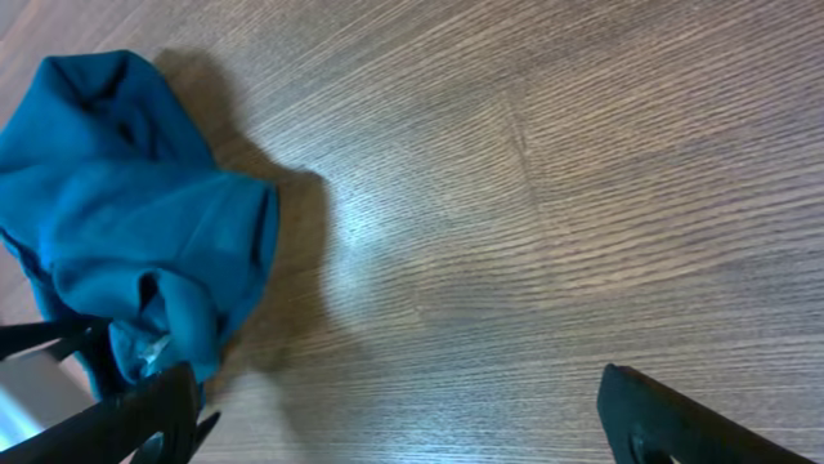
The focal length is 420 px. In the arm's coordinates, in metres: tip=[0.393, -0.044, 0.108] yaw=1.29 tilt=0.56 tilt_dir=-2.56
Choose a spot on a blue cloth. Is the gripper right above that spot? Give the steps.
Blue cloth: at (138, 230)
Where the gripper would land: (516, 287)
Gap right in the picture ≈ -0.200 m
Gap up in the picture ≈ 0.025 m
Picture right, in the arm's axes = (cos(yaw), sin(yaw)) = (cos(1.29), sin(1.29)) = (0.277, 0.961)
Picture up, in the arm's axes = (-sin(yaw), cos(yaw)) = (-0.961, 0.277)
Move = gap right × picture right + gap up × picture up = -0.200 × (0.277, 0.961) + 0.025 × (-0.961, 0.277) = (-0.079, -0.185) m
Goal = tip + move = (0.393, -0.044) + (-0.079, -0.185) = (0.314, -0.229) m
Distance to move = √((-0.079)² + (-0.185)²) = 0.201 m
Lined up (within 0.02 m)? 0.201 ≥ 0.02, so no
